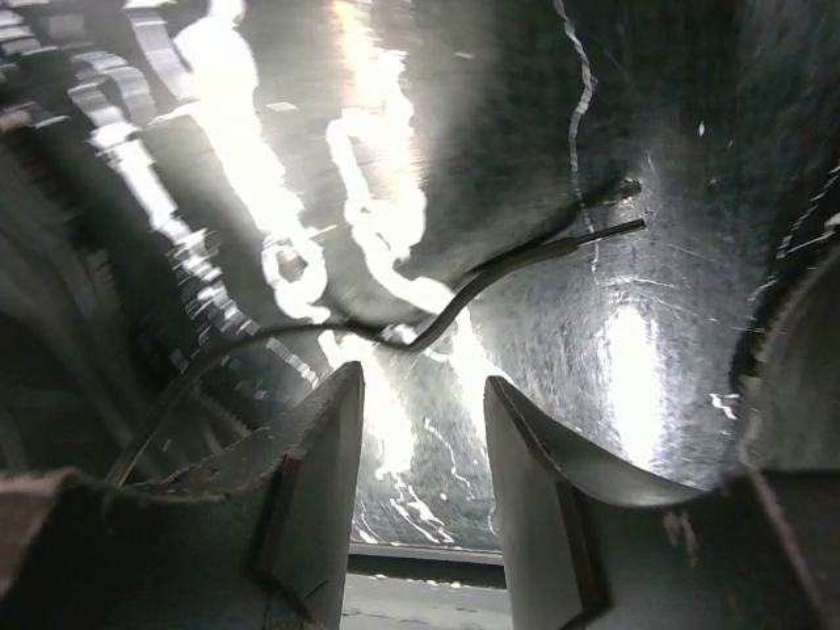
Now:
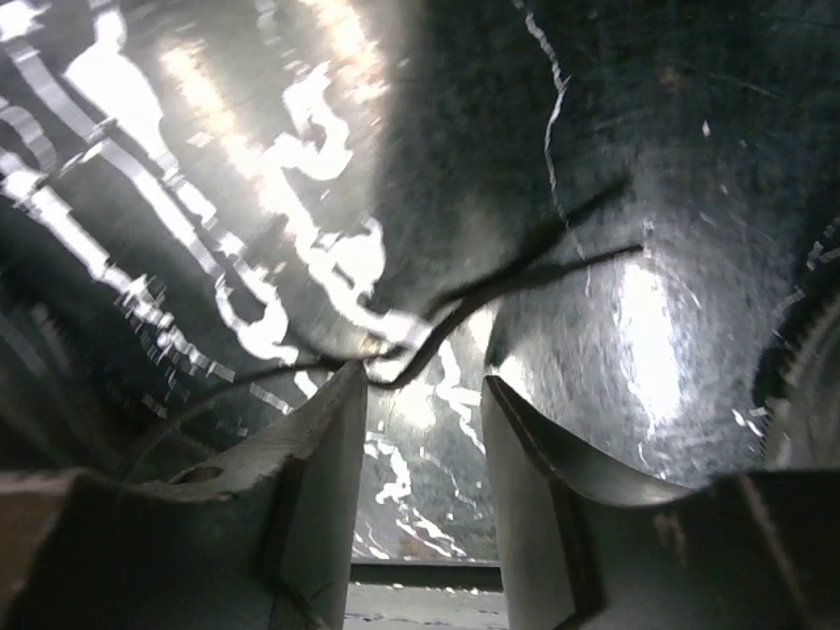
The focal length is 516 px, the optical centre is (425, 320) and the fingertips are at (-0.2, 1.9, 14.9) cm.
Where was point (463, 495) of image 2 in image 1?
[460, 473]
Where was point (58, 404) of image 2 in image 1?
[100, 347]
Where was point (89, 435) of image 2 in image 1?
[124, 379]
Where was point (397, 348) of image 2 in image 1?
[419, 313]
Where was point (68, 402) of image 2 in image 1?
[110, 346]
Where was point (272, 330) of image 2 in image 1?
[309, 289]
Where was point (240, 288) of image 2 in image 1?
[287, 246]
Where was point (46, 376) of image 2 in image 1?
[93, 318]
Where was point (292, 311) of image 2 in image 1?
[331, 272]
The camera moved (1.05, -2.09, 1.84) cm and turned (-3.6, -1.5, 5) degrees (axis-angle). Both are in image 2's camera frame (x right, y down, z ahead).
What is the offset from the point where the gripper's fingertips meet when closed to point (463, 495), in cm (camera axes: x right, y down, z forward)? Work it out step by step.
Same point in image 1: (460, 473)
Lens distortion: small
Corrected for the turn = (460, 473) rotated by (3.6, 1.5, -5) degrees = (485, 435)
Parallax in y = 435 − 495 = -60 px
Pixels from centre = 435 − 320 = 115 px
Depth = (focal length × move down − pixels from centre × move ahead) / parallax = (516 × (-2.09) − 115 × 1.84) / (-60) = (-1078.44 − 211.6) / (-60) = -1290.04 / (-60) = 21.5 cm
Right of the camera = (x − centre x) × depth / focal length = (463 − 425) × 21.5 / 516 = 1.6 cm
Down from the camera = (y − centre y) × depth / focal length = (495 − 320) × 21.5 / 516 = 7.3 cm
From the fingertips = (right, down, depth) − fingertips = (1.6, 7.3, 21.5) − (-0.2, 1.9, 14.9) = (1.8, 5.4, 6.6) cm
Would the fingertips close on that exact spot? no
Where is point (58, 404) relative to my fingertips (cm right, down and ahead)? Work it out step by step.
Same point in image 1: (100, 347)
Lens distortion: small
Corrected for the turn = (100, 347) rotated by (3.6, 1.5, -5) degrees = (122, 342)
Parallax in x = 122 − 58 = 64 px
Pixels from centre = 122 − 425 = -303 px
Depth = (focal length × move right − pixels from centre × move ahead) / parallax = (516 × 1.05 − (-303) × 1.84) / 64 = (541.8 − (-557.52)) / 64 = 1099.32 / 64 = 17.2 cm
Right of the camera ≈ -12.4 cm
Down from the camera ≈ 2.9 cm
From the fingertips = (right, down, depth) − fingertips = (-12.4, 2.9, 17.2) − (-0.2, 1.9, 14.9) = (-12.2, 1.0, 2.3) cm
Would the fingertips close on that exact spot? no
